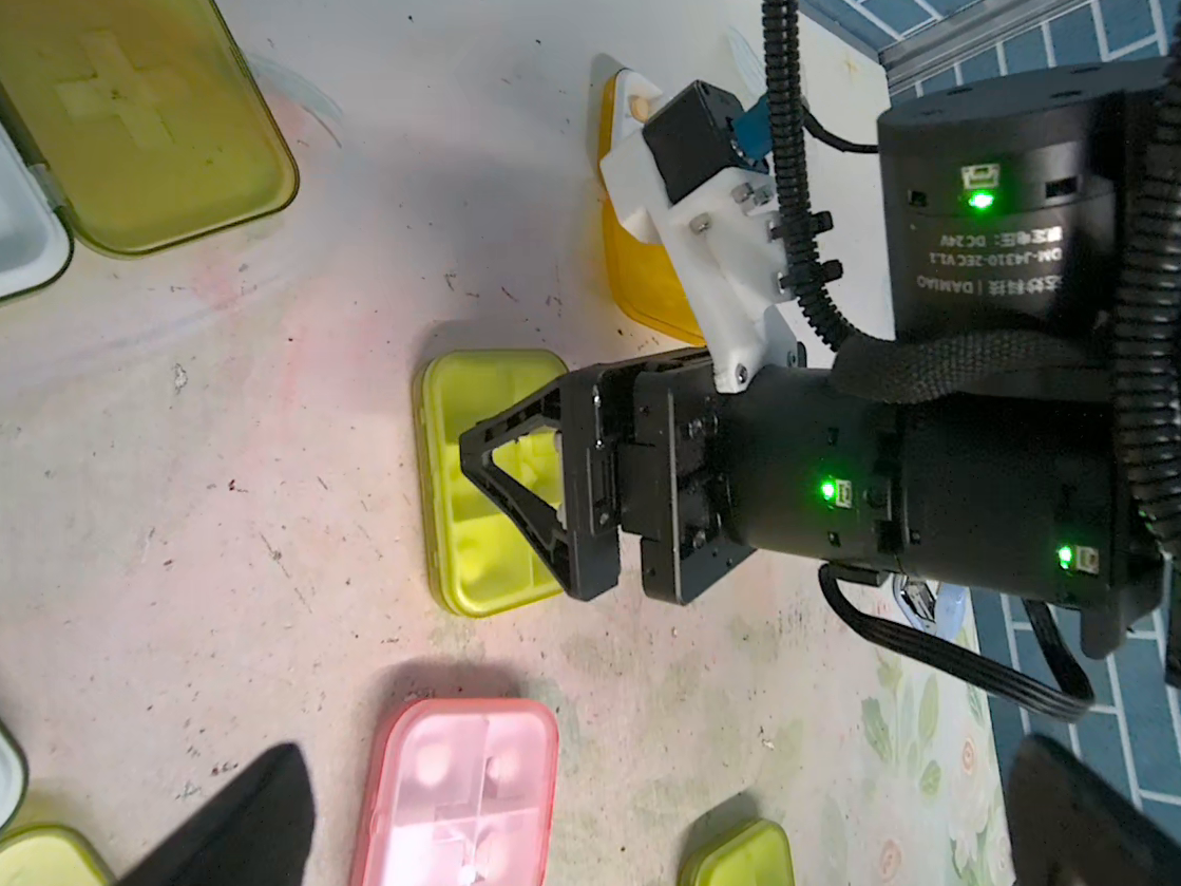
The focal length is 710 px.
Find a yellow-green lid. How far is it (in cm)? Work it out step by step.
Pixel: (108, 56)
Edges: (6, 116), (214, 3)
Size in pixels = √((214 − 6)² + (116 − 3)²) = 237 px
Actual size ≈ 7.3 cm
Distance from the camera = focal length × actual size ÷ size in pixels = 710 × 7.3 ÷ 237 = 21.9 cm
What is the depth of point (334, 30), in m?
0.285
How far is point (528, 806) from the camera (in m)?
0.270
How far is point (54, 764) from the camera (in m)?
0.192
